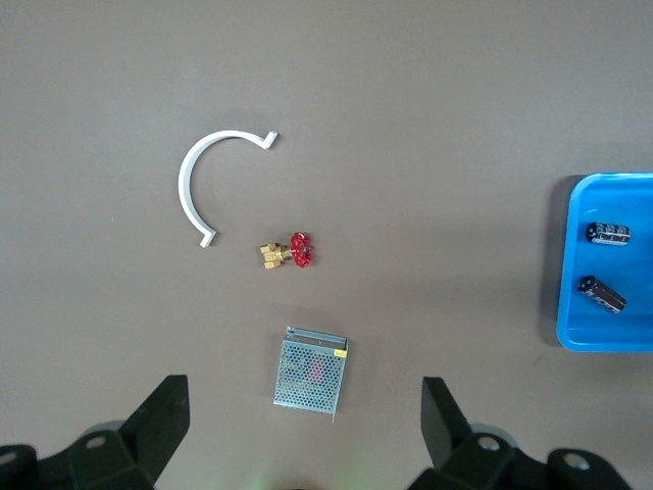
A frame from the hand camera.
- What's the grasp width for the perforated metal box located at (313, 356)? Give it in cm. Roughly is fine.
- Approx. 10 centimetres
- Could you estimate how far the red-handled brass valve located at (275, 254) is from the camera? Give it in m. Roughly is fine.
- Approx. 0.59 metres
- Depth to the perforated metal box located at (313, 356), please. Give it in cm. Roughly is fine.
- Approx. 60 centimetres
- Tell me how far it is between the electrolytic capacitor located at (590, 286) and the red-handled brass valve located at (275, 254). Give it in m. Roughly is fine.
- Approx. 0.47 metres
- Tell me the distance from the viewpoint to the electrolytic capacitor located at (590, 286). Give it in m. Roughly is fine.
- Approx. 0.58 metres
